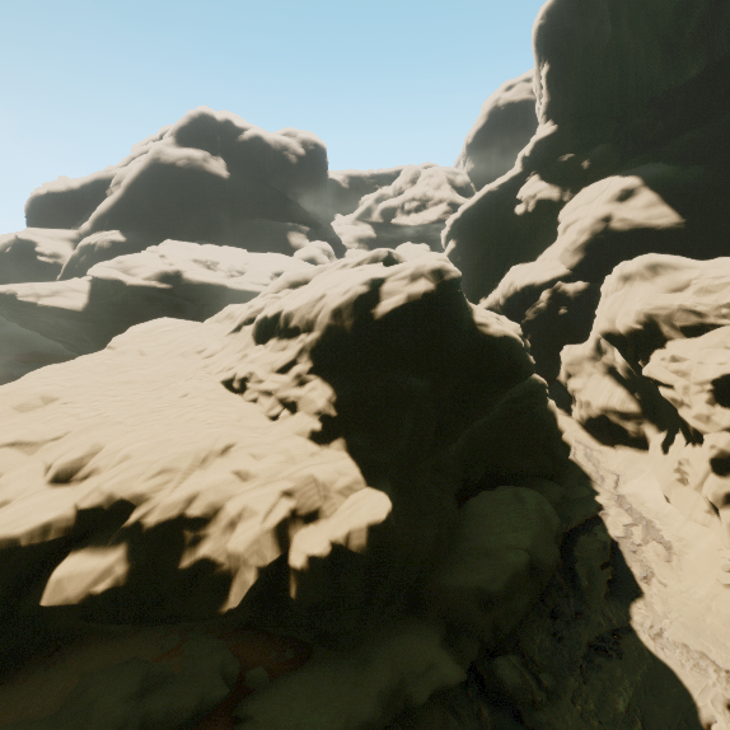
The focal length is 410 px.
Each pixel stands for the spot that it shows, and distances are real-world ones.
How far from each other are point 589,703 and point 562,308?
1053 inches

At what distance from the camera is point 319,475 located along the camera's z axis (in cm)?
1073

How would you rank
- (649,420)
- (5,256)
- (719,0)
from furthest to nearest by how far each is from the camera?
1. (5,256)
2. (719,0)
3. (649,420)

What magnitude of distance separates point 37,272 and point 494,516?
81625 millimetres

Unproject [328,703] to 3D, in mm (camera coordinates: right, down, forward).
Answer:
(-820, 7797, 9399)

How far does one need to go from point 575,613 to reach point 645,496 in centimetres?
914

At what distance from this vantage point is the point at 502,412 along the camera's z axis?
59.6 feet

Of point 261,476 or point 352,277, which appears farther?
point 352,277

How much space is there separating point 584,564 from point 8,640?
1754 centimetres

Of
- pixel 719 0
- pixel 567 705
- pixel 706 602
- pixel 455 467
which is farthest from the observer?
pixel 719 0

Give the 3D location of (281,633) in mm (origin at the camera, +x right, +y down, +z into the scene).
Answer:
(-2176, 7075, 10783)

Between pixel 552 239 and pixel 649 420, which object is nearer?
pixel 649 420

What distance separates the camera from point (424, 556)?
37.9ft

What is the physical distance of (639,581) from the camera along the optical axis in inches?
554

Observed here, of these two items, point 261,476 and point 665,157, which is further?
point 665,157

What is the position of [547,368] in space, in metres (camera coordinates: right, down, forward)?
(16.48, 0.27, 36.18)

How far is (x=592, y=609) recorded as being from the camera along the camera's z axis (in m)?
13.0

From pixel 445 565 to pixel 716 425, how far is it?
41.4 ft

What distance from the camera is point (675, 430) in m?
19.0

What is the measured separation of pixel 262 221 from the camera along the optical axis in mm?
80112

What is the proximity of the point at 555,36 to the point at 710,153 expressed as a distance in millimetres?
18985

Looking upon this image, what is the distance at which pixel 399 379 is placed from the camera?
1222 cm

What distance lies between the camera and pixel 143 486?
33.1 ft
